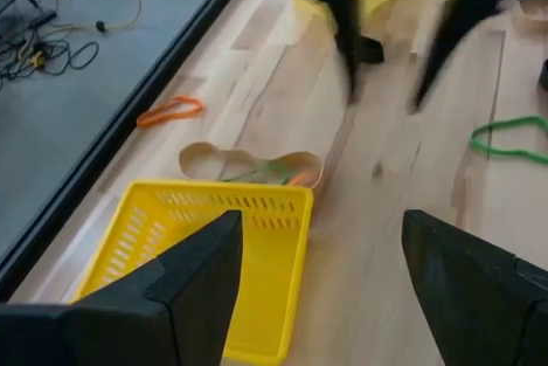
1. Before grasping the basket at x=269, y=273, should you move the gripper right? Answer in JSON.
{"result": false}
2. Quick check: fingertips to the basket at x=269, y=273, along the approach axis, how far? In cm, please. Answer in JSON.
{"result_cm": 14.8}
